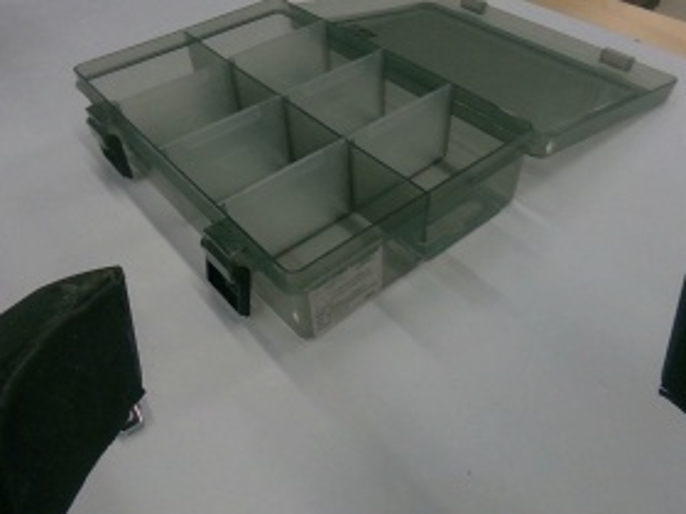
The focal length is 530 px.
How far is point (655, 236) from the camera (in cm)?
23.8
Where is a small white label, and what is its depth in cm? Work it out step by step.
Location: (339, 297)
Edge pixels: (312, 315), (381, 268)
Apparent span = √((381 - 312)² + (315 - 268)²) = 83 px
Real span ≈ 3.3 cm
Depth = focal length · real span / apparent span = 530 · 3.3 / 83 = 21.1 cm
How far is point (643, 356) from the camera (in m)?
0.199
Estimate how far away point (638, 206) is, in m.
0.252
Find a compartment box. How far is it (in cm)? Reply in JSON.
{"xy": [314, 128], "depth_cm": 23.8}
